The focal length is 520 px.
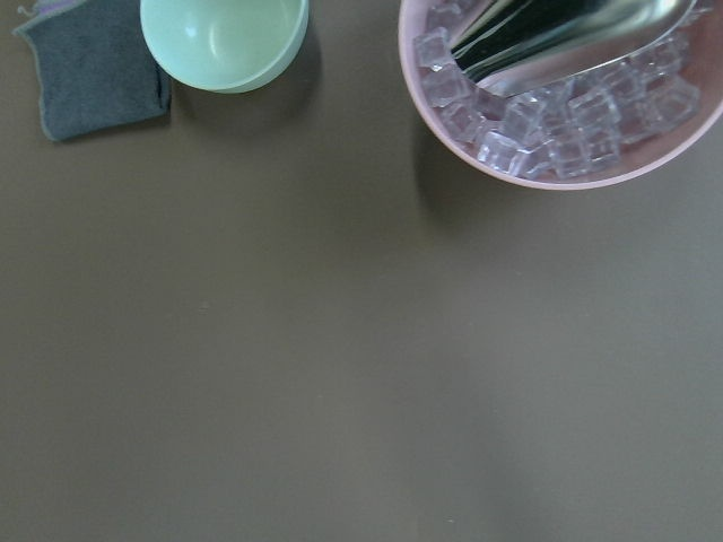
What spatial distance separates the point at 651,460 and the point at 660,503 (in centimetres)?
3.2

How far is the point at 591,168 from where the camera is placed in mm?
343

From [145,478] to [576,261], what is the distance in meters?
0.412

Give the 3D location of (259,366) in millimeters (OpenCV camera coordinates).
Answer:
(-89, 83, 447)

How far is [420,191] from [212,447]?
0.929 feet

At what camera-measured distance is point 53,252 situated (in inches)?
19.20

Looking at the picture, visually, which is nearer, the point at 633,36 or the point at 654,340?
the point at 633,36

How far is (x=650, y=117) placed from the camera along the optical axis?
0.332m

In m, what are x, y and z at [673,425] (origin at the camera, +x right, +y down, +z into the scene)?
(0.227, 0.114, 0.380)

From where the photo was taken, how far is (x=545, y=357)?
1.309ft

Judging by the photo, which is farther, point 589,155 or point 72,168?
point 72,168

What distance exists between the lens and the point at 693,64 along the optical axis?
32.4 cm

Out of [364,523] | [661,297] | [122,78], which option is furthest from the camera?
[122,78]

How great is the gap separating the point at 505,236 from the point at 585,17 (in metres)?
0.158

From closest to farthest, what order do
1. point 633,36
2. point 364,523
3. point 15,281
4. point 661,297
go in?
point 633,36, point 661,297, point 364,523, point 15,281

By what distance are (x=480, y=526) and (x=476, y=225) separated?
236 millimetres

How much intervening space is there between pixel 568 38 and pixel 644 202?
0.139 meters

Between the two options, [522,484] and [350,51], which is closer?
[522,484]

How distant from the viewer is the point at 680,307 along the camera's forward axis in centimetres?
38.0

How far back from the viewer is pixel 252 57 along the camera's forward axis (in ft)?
1.459

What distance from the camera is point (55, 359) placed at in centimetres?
48.7

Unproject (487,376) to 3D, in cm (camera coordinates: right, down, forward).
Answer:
(9.7, 8.4, 40.8)

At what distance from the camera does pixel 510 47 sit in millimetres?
329
